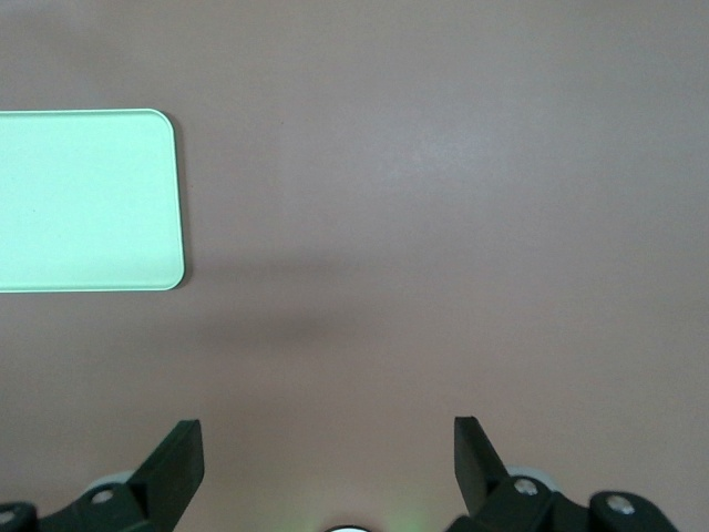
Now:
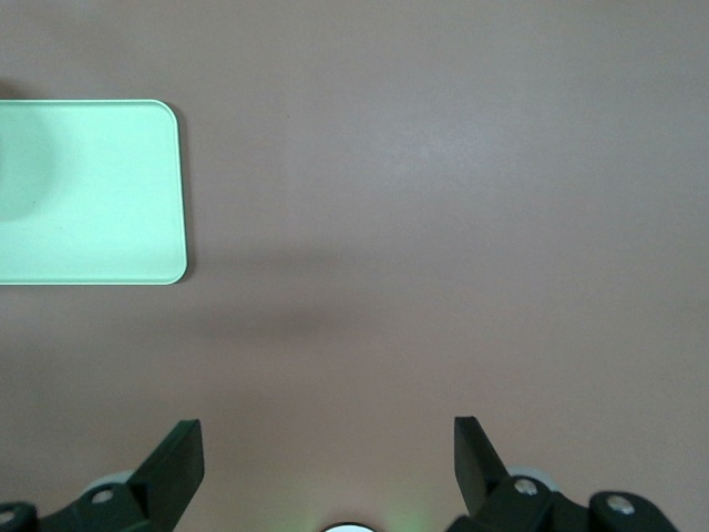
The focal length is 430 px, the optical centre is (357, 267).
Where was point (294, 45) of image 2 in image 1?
[287, 53]
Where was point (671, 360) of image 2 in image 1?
[666, 358]
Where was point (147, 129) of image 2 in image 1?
[144, 137]
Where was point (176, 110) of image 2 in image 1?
[173, 118]
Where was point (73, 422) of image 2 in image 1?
[72, 430]
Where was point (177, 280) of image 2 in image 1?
[174, 286]
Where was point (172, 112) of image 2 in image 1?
[168, 120]
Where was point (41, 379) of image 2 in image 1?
[40, 387]
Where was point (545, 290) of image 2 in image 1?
[539, 291]
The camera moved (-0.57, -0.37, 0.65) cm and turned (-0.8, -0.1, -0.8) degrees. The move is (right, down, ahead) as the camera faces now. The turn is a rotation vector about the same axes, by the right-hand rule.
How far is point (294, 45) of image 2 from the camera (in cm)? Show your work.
In image 1: (287, 53)
Lens distortion: small
With the camera's turn undone = (287, 53) rotated by (0.8, 0.1, 0.8) degrees = (290, 45)
Shift in x = 290 - 294 = -4 px, too small to triangulate
Depth by eye: about 59.2 cm
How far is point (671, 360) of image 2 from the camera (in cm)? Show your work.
In image 1: (666, 358)
Lens distortion: small
With the camera's turn undone = (666, 358) rotated by (0.8, 0.1, 0.8) degrees = (665, 356)
Shift in x = 665 - 671 = -6 px, too small to triangulate
Depth by eye: about 66.4 cm
